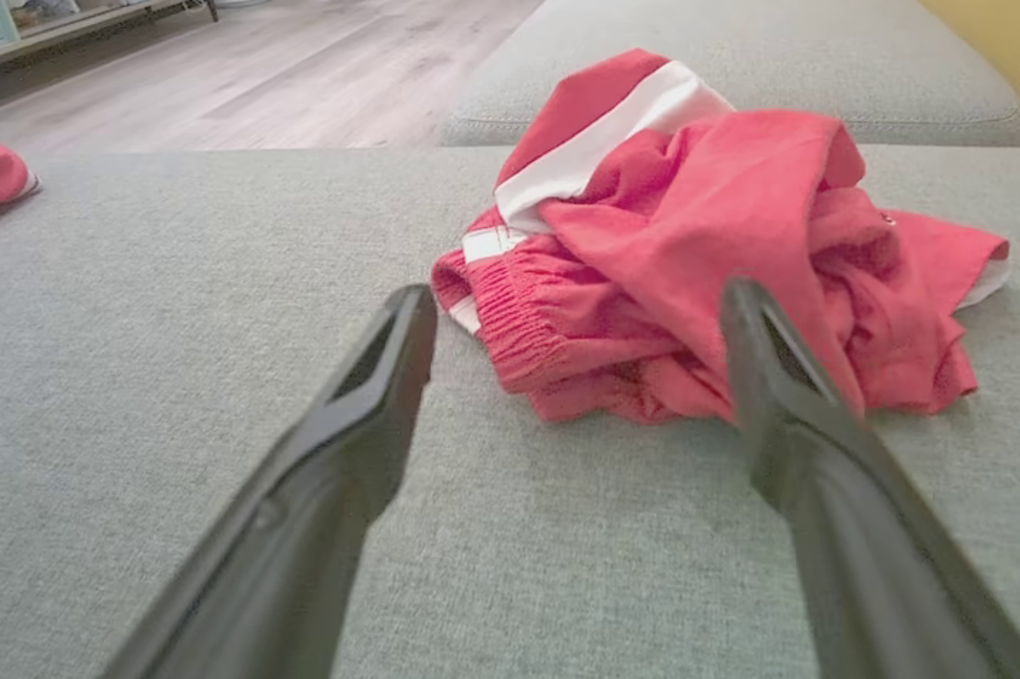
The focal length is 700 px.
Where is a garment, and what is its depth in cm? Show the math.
Pixel: (597, 250)
Edge pixels: (494, 200), (969, 366)
Apparent span = √((969 - 494)² + (366 - 200)²) = 503 px
True span ≈ 16.7 cm
Distance from the camera = focal length · true span / apparent span = 700 · 16.7 / 503 = 23.2 cm
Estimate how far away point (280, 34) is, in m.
2.591
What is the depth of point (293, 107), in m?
1.827
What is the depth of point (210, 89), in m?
2.031
